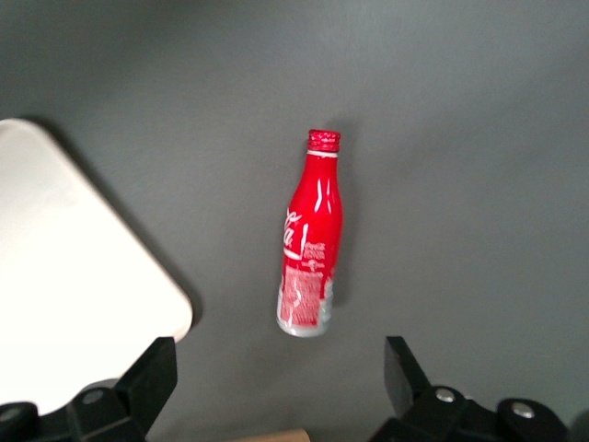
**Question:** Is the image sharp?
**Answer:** No, slightly soft and grainy.

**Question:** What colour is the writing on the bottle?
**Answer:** The writing on the bottle is white.

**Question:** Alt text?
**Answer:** A red bottle lies on a grey surface near a white object, with black gripper fingers at the bottom edge.

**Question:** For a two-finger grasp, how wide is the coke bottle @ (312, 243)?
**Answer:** 5.0 centimetres.

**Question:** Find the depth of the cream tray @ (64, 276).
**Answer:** 35.8 centimetres.

